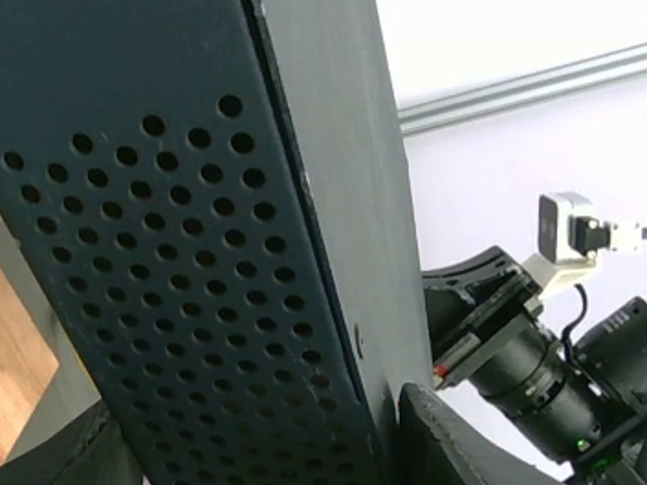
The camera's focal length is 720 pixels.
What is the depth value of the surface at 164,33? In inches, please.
3.3 in.

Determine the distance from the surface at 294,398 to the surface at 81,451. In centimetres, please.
3.4 cm.

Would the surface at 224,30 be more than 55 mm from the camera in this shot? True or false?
True.

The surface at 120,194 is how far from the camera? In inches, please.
3.8 in.

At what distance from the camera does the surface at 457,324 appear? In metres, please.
0.469 m.

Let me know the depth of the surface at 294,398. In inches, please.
4.5 in.

